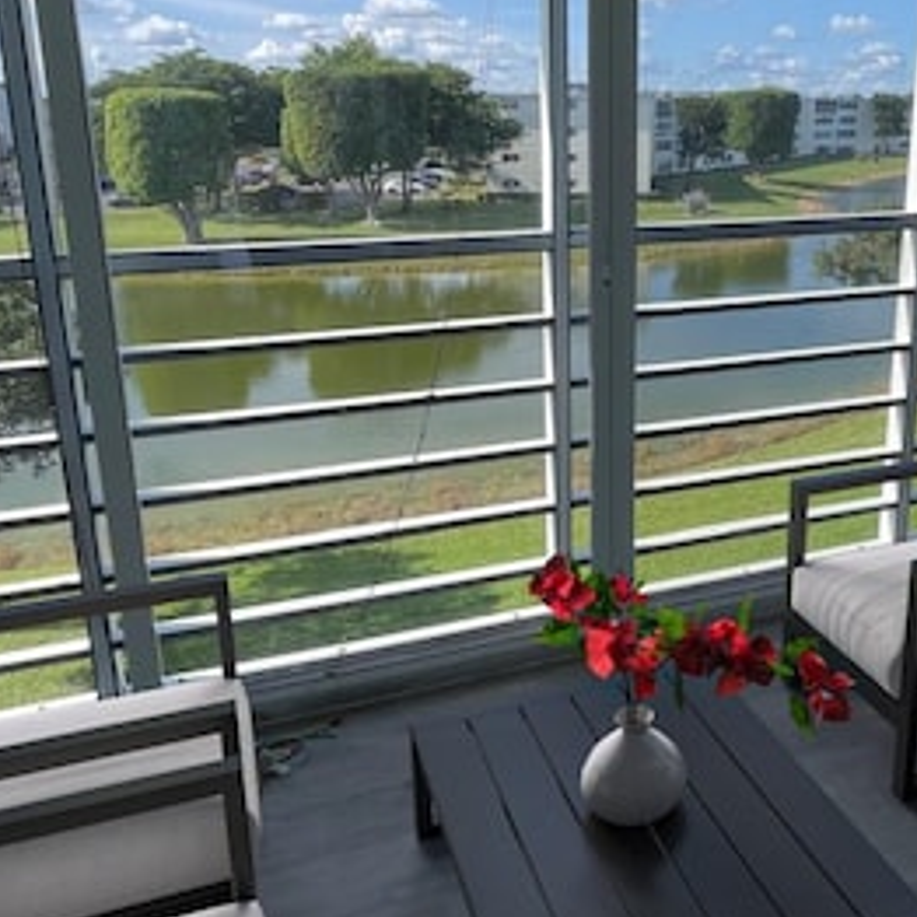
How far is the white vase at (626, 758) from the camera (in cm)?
174.7
